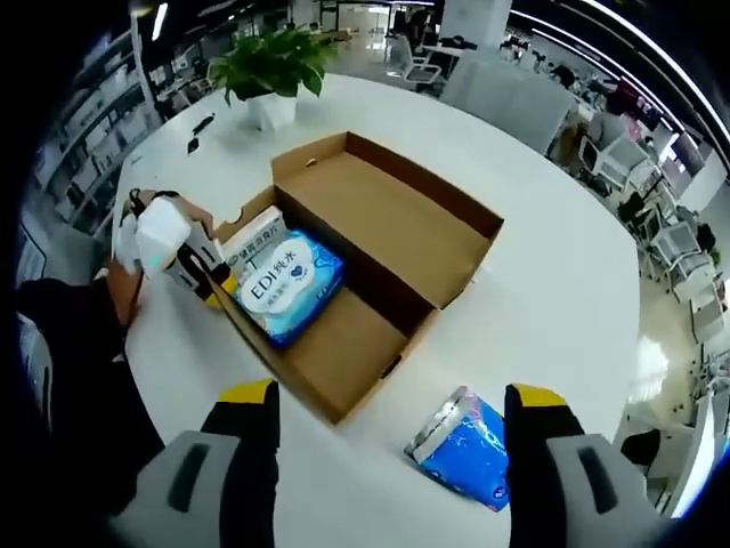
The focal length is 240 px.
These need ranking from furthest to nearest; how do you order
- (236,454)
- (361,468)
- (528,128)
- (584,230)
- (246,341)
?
1. (528,128)
2. (584,230)
3. (246,341)
4. (361,468)
5. (236,454)

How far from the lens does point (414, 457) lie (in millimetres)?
220

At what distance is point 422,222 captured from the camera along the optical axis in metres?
0.309

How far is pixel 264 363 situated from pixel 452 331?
26.3 centimetres

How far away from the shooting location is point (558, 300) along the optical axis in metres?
0.348

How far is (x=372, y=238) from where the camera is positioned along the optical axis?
0.911ft

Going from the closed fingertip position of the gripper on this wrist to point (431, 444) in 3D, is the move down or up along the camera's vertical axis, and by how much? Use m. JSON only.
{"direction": "down", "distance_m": 0.127}

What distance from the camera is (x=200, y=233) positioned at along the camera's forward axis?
225 millimetres

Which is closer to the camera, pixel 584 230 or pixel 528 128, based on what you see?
pixel 584 230

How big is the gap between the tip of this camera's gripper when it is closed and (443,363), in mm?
192

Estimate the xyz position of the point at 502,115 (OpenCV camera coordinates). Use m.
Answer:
(0.428, -0.588, 0.637)

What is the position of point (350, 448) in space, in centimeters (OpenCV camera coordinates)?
(-4.0, 20.8, 24.1)

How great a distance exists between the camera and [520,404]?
2.84 inches

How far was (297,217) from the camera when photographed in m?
0.321

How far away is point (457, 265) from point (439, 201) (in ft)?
0.365

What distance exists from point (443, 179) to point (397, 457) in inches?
14.70

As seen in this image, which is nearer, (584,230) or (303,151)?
(303,151)

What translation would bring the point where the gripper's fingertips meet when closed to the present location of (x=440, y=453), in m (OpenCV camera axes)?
(0.047, 0.123, 0.065)

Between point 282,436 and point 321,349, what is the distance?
133 mm

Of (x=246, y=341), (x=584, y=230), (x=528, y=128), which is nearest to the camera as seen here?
(x=246, y=341)

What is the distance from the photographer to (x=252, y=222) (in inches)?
12.08

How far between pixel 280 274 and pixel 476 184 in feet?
1.413

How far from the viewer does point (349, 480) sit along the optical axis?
8.62 inches

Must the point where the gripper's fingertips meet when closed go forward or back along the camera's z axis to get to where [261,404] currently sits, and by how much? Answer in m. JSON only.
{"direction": "back", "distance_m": 0.050}

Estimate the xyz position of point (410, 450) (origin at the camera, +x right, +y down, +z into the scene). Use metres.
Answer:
(0.033, 0.212, 0.241)

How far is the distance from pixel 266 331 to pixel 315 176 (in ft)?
0.763

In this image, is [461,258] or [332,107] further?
[332,107]
